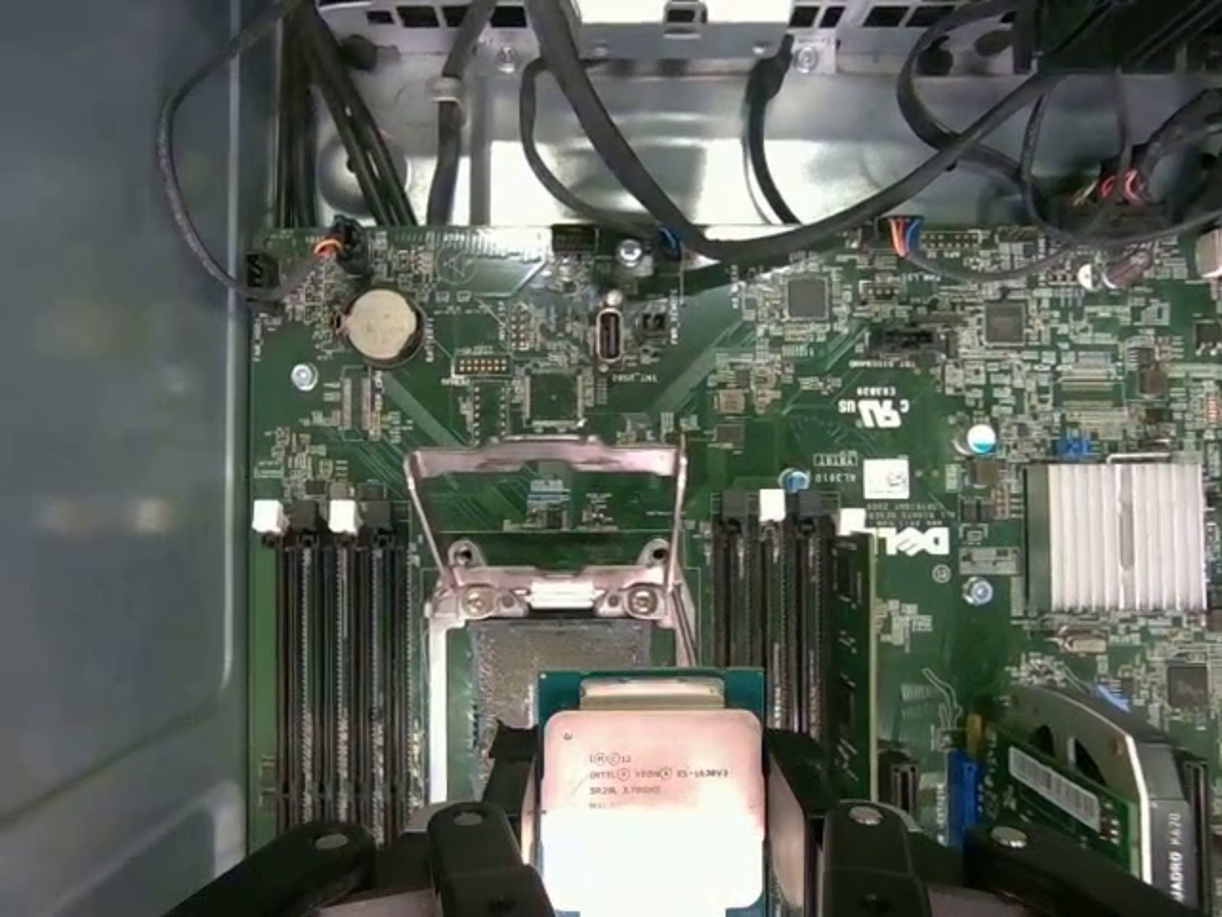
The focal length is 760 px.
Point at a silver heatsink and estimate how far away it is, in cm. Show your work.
Location: (1114, 530)
Edge pixels: (1028, 537), (1203, 537)
Size in pixels = 1203 - 1028 = 175 px
True size ≈ 5.0 cm
Depth = focal length * true size / size in pixels = 760 * 5.0 / 175 = 21.7 cm
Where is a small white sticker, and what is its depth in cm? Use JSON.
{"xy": [884, 476], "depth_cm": 22.2}
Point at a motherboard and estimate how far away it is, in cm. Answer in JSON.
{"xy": [739, 434], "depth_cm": 22.1}
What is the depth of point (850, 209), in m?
0.217
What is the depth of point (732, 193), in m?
0.238
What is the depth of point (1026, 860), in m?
0.099
